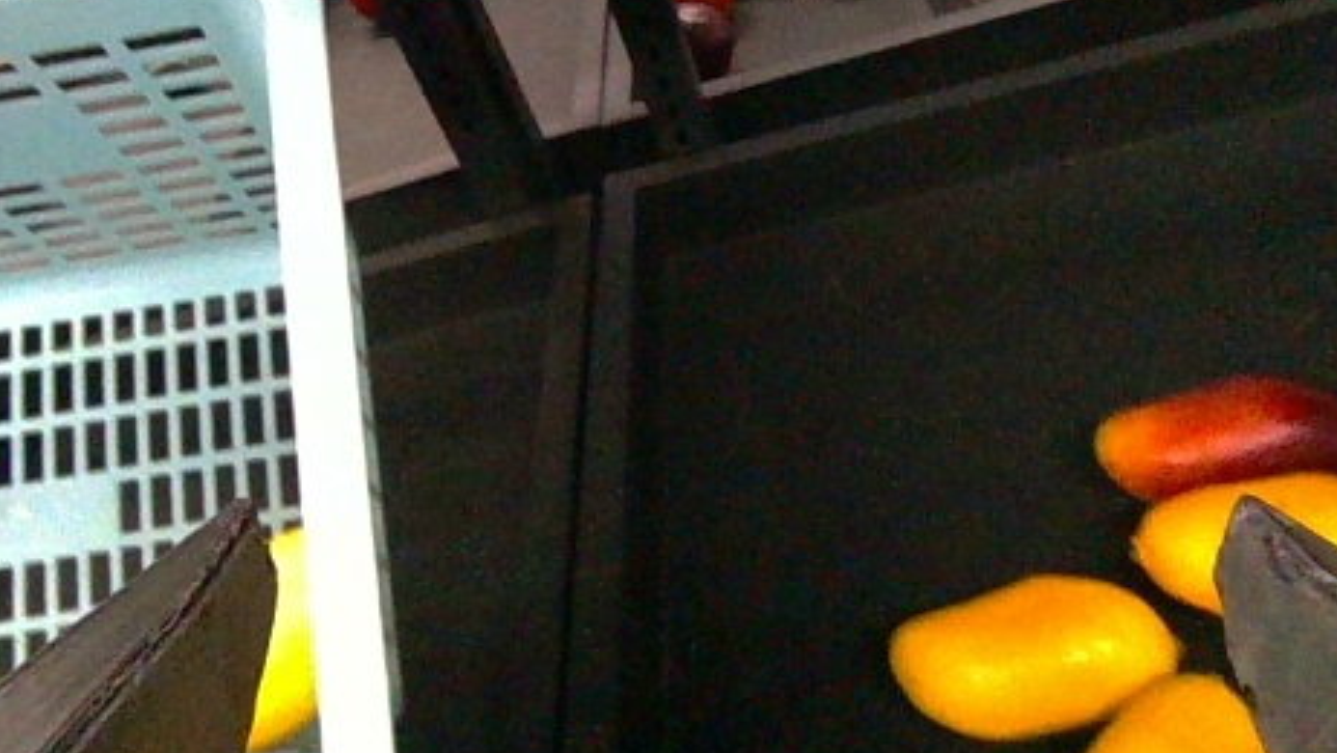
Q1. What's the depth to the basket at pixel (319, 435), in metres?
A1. 0.307 m

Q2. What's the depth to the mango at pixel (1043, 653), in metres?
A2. 0.493 m

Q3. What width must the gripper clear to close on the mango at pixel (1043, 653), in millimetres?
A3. 63 mm

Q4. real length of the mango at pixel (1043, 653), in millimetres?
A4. 112 mm

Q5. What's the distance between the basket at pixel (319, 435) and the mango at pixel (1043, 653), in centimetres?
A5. 34.2 cm

